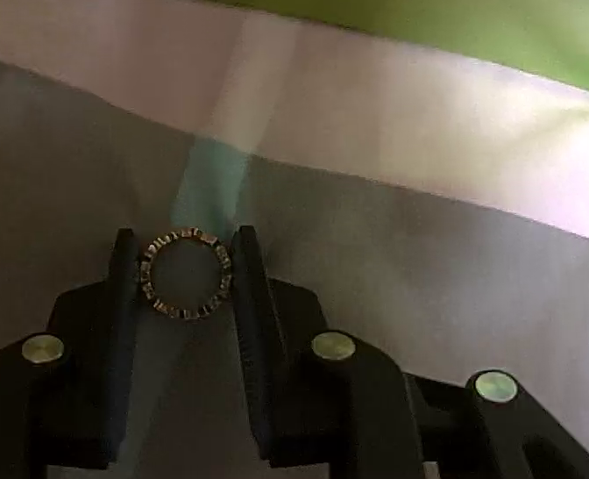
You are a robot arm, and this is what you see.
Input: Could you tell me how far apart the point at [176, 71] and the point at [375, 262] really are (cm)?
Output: 7.1 centimetres
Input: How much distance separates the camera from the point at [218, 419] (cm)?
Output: 12.1 centimetres
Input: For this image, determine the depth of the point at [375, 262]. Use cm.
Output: 13.3 centimetres
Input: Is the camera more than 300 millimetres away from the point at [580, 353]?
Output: nope
